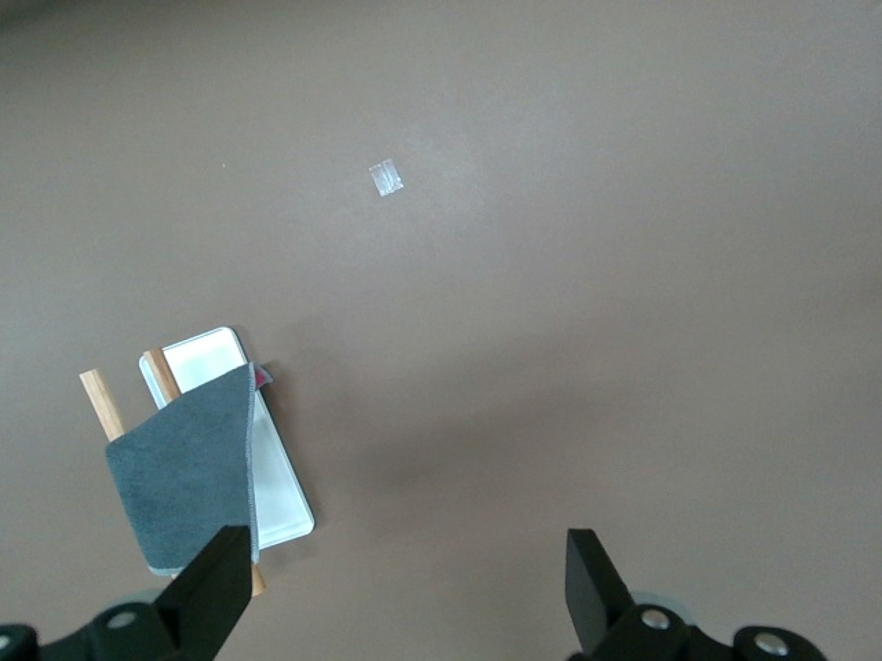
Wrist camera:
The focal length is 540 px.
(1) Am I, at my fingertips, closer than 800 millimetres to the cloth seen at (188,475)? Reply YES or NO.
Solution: YES.
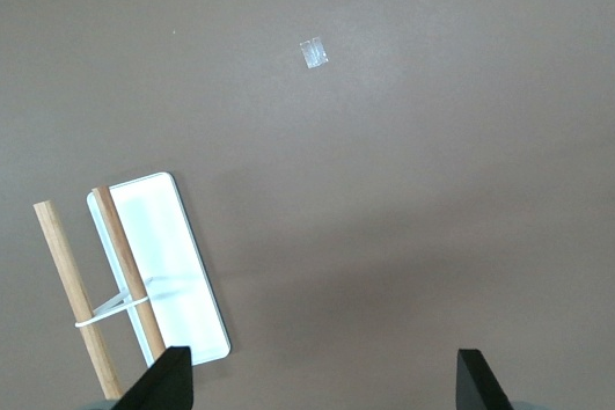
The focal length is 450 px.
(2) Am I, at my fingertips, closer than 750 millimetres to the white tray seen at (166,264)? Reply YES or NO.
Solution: YES.
